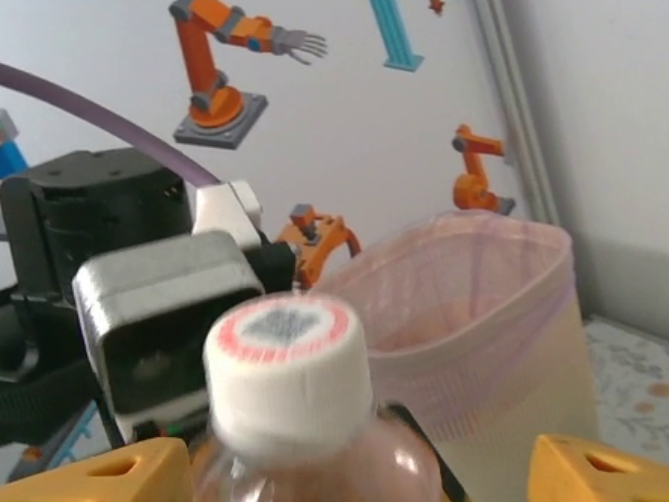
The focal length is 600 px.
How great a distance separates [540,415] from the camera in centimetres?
53.2

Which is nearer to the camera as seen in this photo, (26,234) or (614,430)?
(26,234)

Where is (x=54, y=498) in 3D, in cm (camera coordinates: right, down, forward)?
(-3.4, 3.0, 7.3)

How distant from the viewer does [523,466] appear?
53.8 centimetres

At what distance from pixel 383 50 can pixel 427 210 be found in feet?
0.77

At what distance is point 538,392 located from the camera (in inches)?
20.65

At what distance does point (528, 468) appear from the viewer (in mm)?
542

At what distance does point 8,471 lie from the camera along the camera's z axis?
0.70m

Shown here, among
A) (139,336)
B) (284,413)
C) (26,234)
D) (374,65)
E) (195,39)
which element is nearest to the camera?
(284,413)

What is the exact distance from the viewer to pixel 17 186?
0.752ft

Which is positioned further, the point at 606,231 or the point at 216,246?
the point at 606,231

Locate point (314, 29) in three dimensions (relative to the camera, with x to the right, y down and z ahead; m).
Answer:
(-0.026, -0.283, 0.759)

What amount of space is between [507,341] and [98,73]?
52.6 centimetres

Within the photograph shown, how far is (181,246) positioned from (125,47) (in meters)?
0.60

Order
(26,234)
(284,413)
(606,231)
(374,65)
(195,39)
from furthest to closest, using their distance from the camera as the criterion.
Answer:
(606,231) > (374,65) > (195,39) > (26,234) > (284,413)

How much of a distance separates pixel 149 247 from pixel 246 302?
0.03m

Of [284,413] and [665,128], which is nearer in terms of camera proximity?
[284,413]

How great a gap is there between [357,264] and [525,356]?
24.2 centimetres

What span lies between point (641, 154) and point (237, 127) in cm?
52.9

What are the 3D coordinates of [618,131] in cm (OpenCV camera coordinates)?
(38.5, -16.1, 78.7)

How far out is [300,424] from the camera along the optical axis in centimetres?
10.3

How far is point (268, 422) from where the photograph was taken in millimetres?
103

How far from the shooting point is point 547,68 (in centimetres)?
85.9
